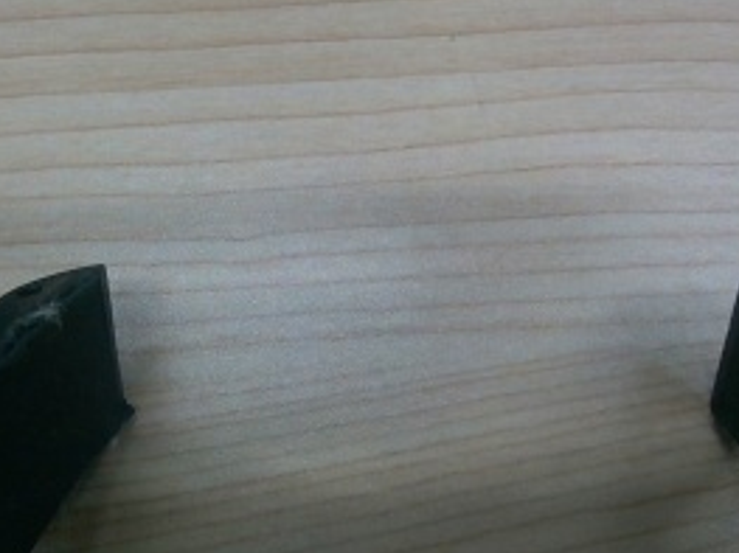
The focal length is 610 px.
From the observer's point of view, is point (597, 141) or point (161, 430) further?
point (597, 141)

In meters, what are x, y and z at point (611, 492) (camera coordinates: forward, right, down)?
(0.094, 0.037, 0.033)

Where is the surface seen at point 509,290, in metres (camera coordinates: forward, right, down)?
(0.107, 0.024, 0.002)

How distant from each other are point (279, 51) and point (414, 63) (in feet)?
0.093

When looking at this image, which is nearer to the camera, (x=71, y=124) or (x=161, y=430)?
(x=161, y=430)

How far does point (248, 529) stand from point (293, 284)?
0.132 ft

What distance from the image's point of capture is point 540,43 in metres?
0.129

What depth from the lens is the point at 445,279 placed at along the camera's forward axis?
107mm

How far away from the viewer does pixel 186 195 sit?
0.114 meters

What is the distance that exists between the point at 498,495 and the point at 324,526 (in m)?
0.027

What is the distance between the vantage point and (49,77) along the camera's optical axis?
12.6 cm

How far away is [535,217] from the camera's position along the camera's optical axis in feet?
0.368

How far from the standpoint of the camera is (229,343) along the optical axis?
0.103 meters

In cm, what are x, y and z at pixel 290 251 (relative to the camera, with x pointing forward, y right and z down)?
(11.0, -1.4, -0.5)

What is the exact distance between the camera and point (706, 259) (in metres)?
0.109

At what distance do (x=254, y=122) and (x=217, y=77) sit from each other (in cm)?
1.4

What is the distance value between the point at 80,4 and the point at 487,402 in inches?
4.78

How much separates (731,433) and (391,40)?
0.317ft

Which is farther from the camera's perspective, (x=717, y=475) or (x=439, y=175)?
(x=439, y=175)

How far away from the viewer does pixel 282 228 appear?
11.1 cm

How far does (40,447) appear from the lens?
6.8cm
